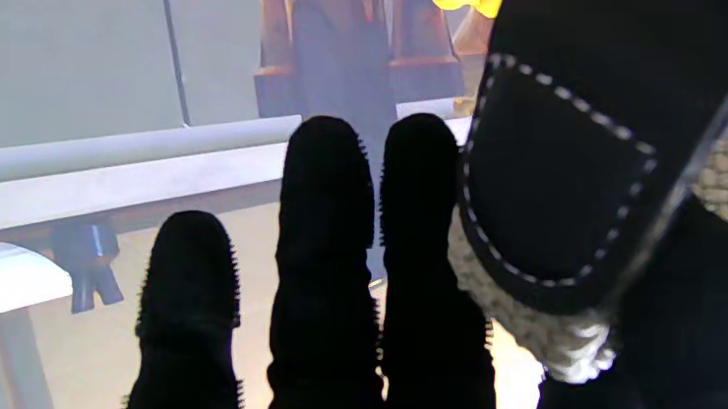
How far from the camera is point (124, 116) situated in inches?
13.89

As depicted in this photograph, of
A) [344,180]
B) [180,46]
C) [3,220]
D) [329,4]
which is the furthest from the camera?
[329,4]

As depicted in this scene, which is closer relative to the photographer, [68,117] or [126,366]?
[68,117]

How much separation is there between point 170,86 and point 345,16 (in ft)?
0.475

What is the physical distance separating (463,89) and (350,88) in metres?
0.124

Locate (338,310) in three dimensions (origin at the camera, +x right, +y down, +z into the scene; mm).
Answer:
(-4, 20, 105)

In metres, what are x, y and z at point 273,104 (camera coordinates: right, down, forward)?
(-0.064, -0.073, 0.403)

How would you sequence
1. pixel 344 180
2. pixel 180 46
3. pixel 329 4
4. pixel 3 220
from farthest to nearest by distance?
pixel 329 4
pixel 180 46
pixel 3 220
pixel 344 180

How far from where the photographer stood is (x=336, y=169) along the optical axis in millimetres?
108

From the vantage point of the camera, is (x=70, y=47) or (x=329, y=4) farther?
(x=329, y=4)

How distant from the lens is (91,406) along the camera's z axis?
36.7 cm

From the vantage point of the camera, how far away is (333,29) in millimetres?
420

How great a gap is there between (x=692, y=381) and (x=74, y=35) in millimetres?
364

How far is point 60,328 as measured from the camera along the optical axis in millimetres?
352

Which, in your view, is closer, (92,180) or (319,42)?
(92,180)

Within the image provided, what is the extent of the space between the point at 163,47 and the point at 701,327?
1.185ft

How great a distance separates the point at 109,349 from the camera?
369 millimetres

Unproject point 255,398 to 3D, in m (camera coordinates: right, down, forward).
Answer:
(-0.084, 0.154, 0.433)

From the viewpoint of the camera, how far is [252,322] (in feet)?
1.376

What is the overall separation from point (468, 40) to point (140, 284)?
34.4cm

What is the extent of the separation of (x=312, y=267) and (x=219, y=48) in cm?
30.8

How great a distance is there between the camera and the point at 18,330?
34.0cm

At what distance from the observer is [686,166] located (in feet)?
0.221
